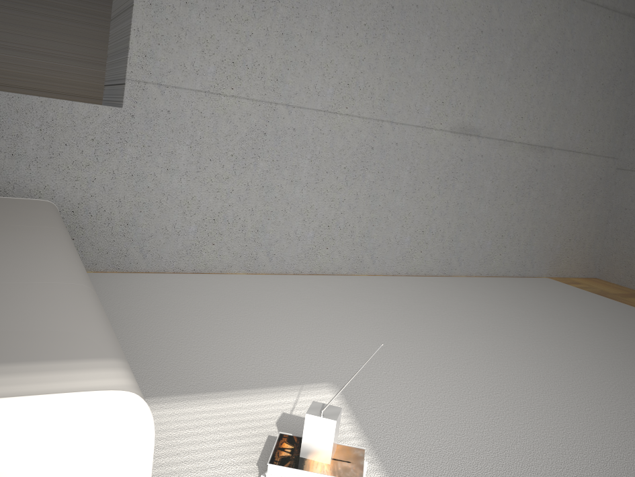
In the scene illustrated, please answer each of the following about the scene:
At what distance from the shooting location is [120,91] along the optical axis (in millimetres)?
3626

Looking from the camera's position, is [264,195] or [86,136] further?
[264,195]

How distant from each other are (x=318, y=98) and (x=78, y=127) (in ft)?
5.23

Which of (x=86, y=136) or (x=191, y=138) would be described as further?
(x=191, y=138)

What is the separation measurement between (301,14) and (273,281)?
1.81m

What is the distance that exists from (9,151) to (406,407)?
254 cm

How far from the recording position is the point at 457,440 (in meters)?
2.18

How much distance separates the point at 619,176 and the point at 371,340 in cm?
386

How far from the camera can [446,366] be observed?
2904 mm

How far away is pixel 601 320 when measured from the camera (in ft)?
13.9

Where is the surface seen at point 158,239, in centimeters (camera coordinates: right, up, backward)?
(-101, -1, -381)

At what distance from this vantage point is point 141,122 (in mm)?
3599

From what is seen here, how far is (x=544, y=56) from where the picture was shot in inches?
197

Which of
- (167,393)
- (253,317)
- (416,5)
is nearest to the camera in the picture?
(167,393)

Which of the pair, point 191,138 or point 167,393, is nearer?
point 167,393

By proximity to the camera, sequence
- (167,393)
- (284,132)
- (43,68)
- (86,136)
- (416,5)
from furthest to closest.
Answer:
(43,68), (416,5), (284,132), (86,136), (167,393)

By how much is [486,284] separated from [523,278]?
2.26ft

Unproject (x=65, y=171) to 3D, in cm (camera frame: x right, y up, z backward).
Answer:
(-148, 39, -346)

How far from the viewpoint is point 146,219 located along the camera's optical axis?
375 cm

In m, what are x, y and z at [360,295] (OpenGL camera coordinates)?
(0.29, -0.38, -3.98)

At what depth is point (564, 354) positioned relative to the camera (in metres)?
3.35

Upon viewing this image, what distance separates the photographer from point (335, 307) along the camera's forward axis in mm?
3623

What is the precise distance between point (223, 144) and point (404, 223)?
63.5 inches
